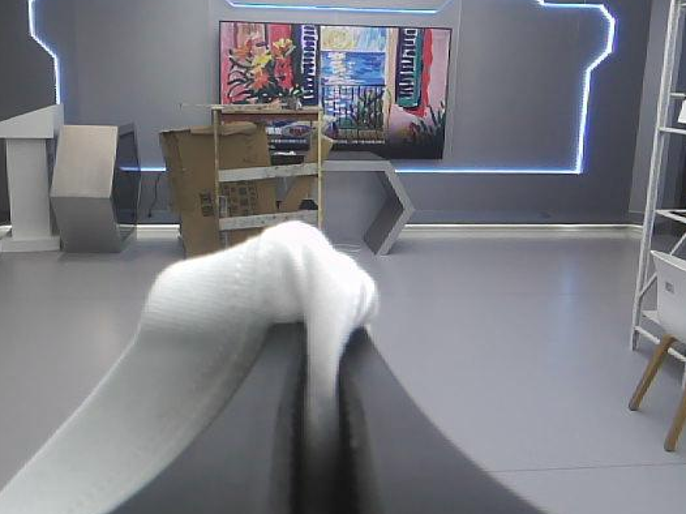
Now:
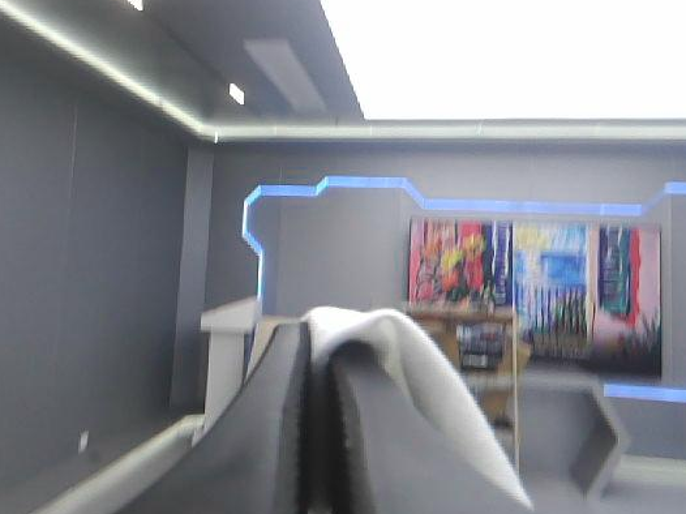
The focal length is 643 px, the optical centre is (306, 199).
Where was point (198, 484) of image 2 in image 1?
on the gripper
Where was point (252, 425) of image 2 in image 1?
on the gripper
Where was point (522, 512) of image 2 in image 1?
on the gripper
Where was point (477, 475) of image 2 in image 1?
on the gripper
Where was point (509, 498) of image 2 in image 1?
on the gripper
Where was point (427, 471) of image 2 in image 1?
on the gripper
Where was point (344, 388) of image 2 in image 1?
on the gripper
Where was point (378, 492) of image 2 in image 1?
on the gripper
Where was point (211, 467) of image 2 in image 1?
on the gripper
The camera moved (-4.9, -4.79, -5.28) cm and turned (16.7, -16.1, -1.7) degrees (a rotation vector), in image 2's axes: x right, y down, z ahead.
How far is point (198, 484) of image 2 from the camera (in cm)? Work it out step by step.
In image 1: it moves with the camera, so can't triangulate
Estimated depth ≈ 7.4 cm
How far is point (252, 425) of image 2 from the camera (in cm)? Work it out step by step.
In image 1: it moves with the camera, so can't triangulate
Estimated depth ≈ 8.4 cm
